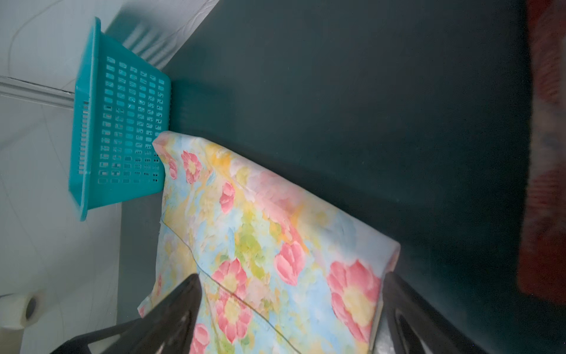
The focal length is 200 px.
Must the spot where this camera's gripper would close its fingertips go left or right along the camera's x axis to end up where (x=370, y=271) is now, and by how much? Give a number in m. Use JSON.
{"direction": "right", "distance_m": 0.042}

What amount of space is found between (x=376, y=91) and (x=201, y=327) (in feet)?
0.987

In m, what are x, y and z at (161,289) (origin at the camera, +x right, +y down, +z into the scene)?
(-0.208, 0.180, 0.324)

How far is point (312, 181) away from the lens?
16.3 cm

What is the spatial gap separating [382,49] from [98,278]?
0.803m

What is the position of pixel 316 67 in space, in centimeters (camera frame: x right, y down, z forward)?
(2.3, -8.3, 16.8)

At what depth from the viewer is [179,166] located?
31.2 cm

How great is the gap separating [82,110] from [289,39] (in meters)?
0.566

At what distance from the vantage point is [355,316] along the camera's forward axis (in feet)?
0.365

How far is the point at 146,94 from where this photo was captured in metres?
0.318

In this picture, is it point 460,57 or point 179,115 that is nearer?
point 460,57

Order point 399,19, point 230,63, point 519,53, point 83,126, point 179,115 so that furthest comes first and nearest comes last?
1. point 83,126
2. point 179,115
3. point 230,63
4. point 399,19
5. point 519,53

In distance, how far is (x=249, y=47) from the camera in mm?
231

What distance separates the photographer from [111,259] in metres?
0.567

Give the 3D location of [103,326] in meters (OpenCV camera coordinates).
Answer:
(-0.519, 0.403, 0.552)

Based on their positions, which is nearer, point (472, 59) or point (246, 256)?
point (472, 59)

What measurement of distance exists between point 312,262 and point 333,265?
24mm

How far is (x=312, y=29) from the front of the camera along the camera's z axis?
173 millimetres

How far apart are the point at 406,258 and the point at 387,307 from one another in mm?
41

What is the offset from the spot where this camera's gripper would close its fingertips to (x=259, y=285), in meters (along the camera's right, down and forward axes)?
(-0.026, 0.047, 0.088)

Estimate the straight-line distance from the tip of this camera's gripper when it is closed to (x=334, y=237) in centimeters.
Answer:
4.2

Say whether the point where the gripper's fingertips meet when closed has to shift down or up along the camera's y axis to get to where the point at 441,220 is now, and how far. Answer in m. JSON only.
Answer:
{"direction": "up", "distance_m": 0.026}

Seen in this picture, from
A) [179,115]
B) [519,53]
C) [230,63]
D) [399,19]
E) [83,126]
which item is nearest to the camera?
[519,53]

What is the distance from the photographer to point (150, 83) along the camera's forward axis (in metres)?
0.325

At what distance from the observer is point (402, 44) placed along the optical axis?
12.7cm

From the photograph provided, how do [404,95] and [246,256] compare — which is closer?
[404,95]

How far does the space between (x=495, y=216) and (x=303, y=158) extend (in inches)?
4.66
